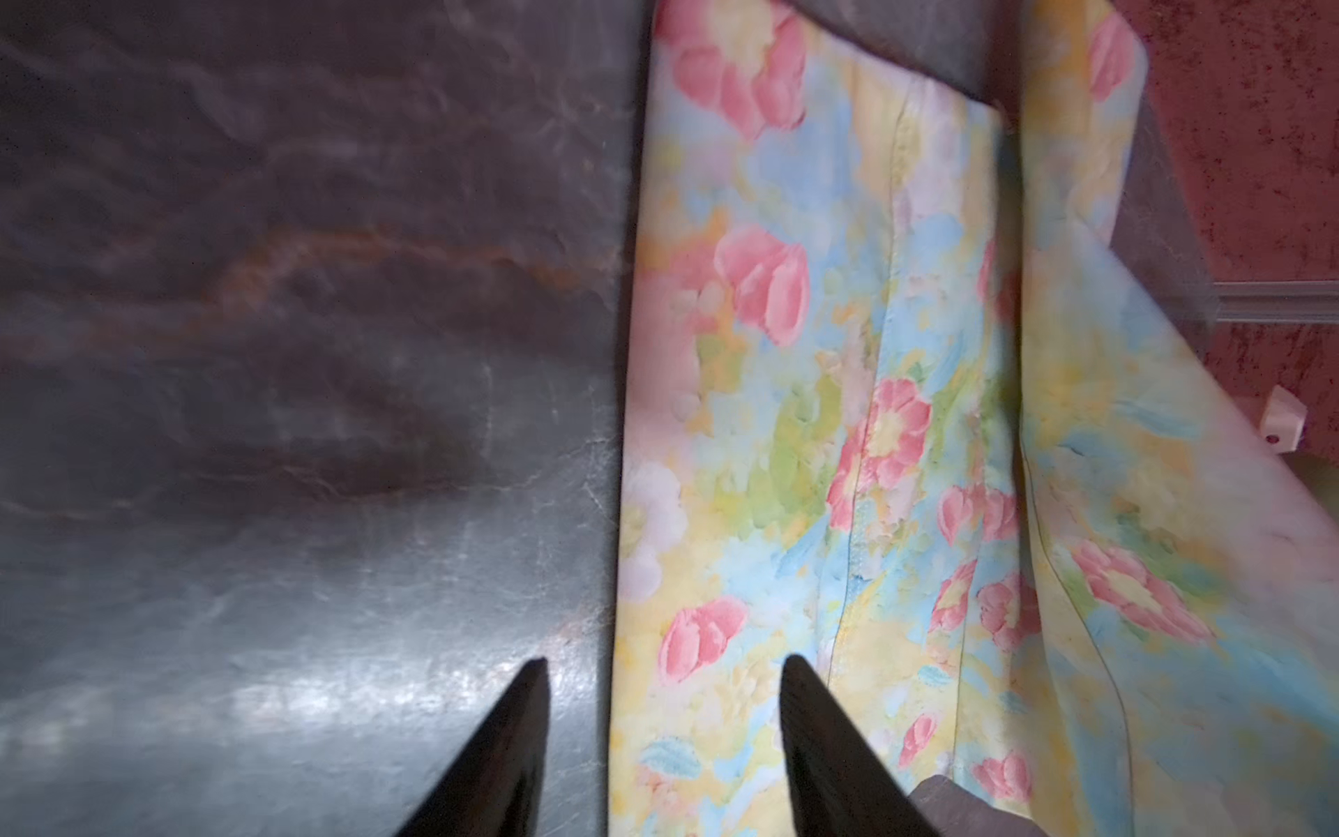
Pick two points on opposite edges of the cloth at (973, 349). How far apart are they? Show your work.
Real span ≈ 35.1 cm
Edges: (973, 102), (973, 793)
Apparent span = 793 − 102 = 691 px
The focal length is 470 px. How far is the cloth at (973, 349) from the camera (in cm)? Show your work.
Distance from the camera = focal length × real span ÷ apparent span = 470 × 35.1 ÷ 691 = 23.9 cm
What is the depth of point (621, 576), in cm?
14.4
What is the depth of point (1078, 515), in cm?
21.3
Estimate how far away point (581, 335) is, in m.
0.129
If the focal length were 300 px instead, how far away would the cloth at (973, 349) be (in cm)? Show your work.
Distance from the camera = focal length × real span ÷ apparent span = 300 × 35.1 ÷ 691 = 15.2 cm
